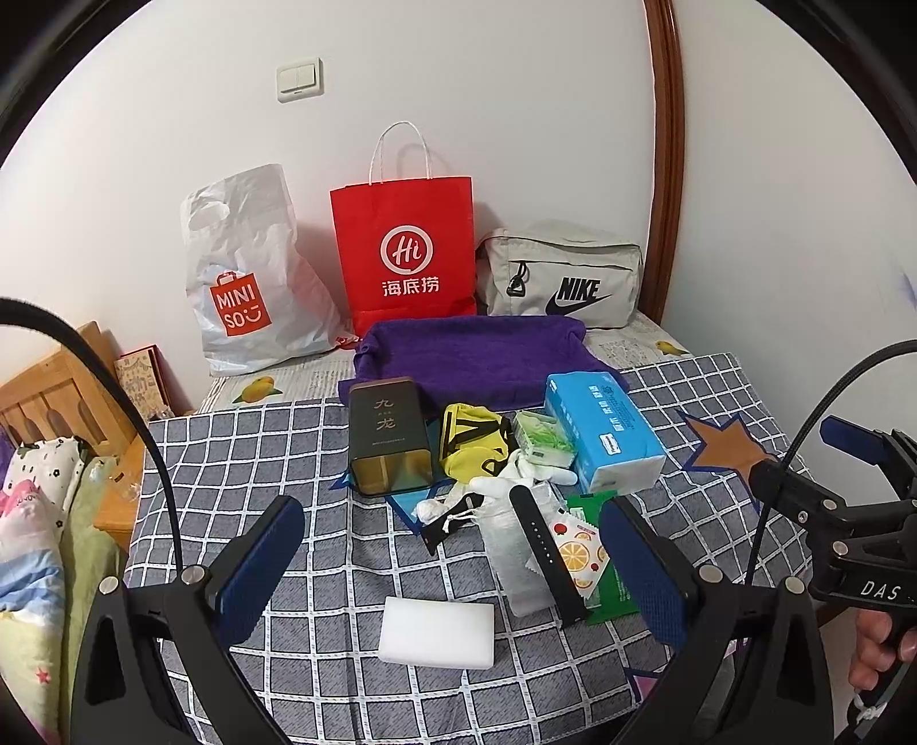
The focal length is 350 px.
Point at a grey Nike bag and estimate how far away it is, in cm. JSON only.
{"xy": [565, 278], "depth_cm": 58.8}
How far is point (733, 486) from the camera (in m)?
0.312
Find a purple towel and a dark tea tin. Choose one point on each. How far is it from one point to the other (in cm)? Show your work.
Purple towel: at (470, 359), depth: about 55.0 cm
Dark tea tin: at (390, 439), depth: about 33.2 cm
Offset across the image: about 13.4 cm
Depth offset = 55.0 - 33.2 = 21.8 cm
Distance = sqrt(offset across the image^2 + depth offset^2) = sqrt(13.4^2 + 21.8^2) = 25.6 cm
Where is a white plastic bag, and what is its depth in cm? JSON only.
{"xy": [247, 270], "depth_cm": 42.4}
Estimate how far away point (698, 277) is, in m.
0.645
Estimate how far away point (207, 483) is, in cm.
35.1
